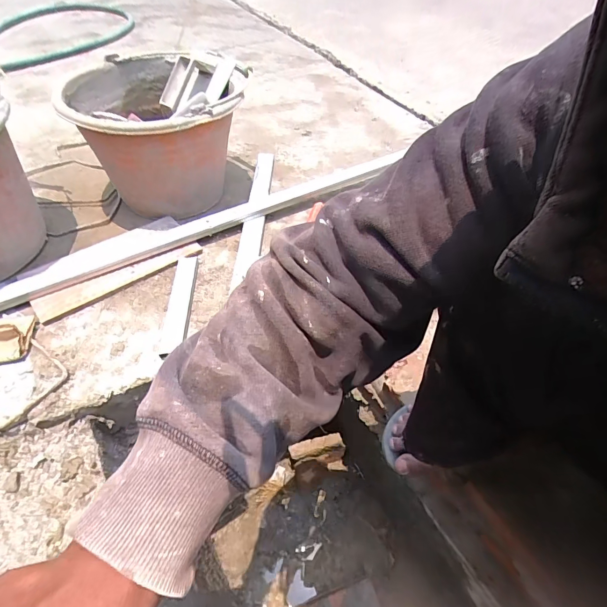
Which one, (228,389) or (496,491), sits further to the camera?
(496,491)

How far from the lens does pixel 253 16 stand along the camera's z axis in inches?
55.77

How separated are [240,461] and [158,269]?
1.461 ft

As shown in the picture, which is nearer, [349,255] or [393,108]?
[349,255]

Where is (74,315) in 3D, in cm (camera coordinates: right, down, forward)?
(-32.3, 1.7, 51.8)

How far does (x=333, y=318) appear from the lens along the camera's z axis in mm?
243

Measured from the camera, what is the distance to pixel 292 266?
24.9 centimetres

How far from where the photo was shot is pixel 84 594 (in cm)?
16.5

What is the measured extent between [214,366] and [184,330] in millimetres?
304

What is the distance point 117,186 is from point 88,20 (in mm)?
1173

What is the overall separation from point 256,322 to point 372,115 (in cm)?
95.9

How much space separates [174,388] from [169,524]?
0.069 meters

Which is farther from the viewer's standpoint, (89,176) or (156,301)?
(89,176)

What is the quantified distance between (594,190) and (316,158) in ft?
2.526

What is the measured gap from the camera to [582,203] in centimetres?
13.8

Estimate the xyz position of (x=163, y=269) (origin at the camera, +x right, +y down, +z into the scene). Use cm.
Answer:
(-22.2, -5.4, 58.3)

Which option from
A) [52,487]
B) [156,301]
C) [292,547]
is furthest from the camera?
[292,547]

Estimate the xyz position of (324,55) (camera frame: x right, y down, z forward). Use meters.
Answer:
(0.076, -0.883, 1.311)

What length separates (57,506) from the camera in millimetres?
399

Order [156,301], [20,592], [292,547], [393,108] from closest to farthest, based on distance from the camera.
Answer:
[20,592] → [156,301] → [292,547] → [393,108]

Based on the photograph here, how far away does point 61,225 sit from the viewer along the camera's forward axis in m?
0.624

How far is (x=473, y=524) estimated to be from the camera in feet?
1.886

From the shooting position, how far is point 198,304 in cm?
54.9
